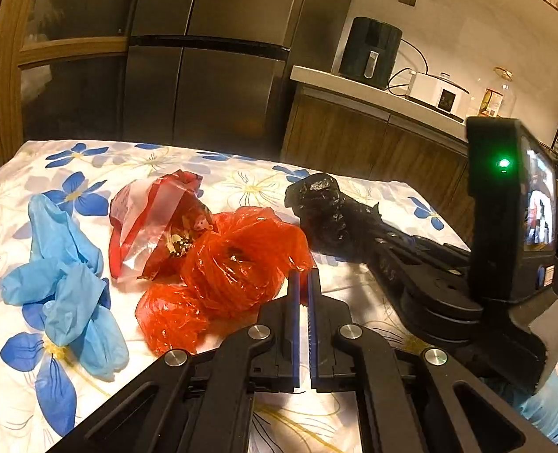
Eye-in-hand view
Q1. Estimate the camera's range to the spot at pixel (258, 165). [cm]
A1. Around 40.0 cm

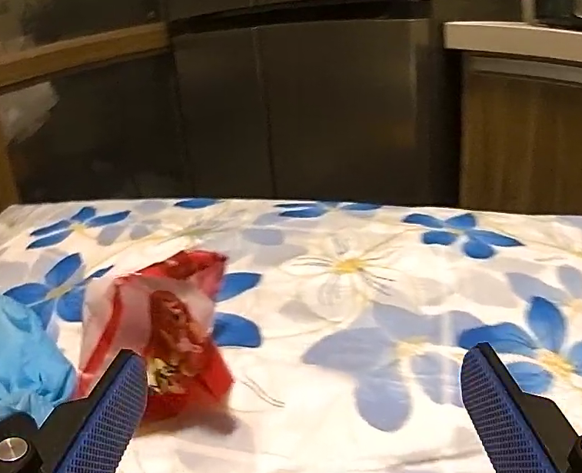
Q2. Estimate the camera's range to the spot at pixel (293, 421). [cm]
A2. Around 20.4 cm

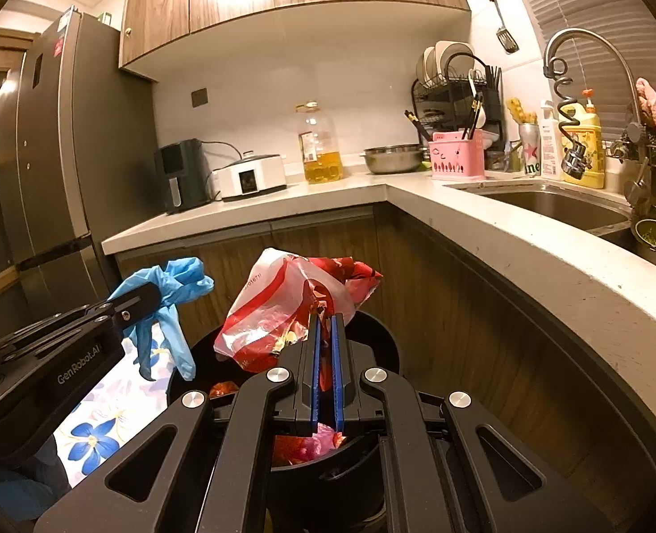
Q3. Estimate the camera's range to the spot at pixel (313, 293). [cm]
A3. Around 12.8 cm

